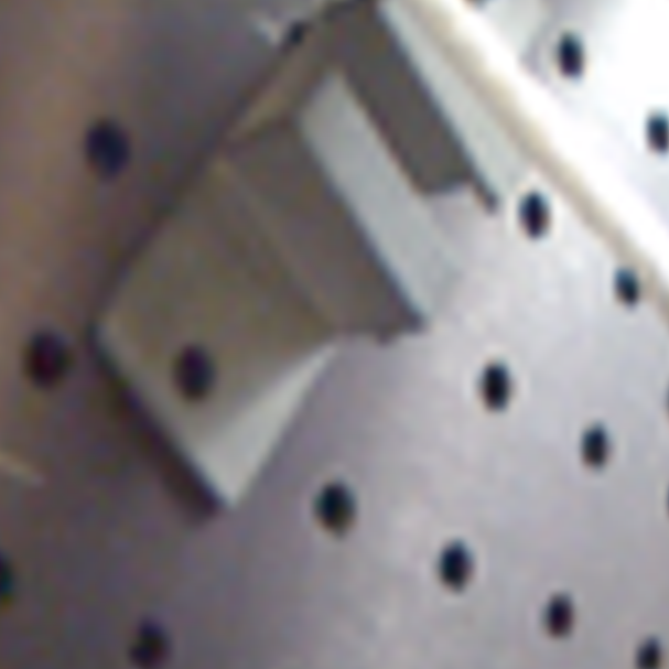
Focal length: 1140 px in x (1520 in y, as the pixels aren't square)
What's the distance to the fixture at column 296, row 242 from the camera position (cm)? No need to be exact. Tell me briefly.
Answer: 17 cm from the camera.
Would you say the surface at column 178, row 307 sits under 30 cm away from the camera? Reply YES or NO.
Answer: YES
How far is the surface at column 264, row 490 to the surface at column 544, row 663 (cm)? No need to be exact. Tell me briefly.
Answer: ~6 cm
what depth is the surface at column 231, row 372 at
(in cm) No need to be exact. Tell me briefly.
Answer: The depth is 17 cm.
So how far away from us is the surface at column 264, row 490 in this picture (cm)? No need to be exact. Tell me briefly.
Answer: Maybe 17 cm.
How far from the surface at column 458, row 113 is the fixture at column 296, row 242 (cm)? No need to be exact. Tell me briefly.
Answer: approx 3 cm
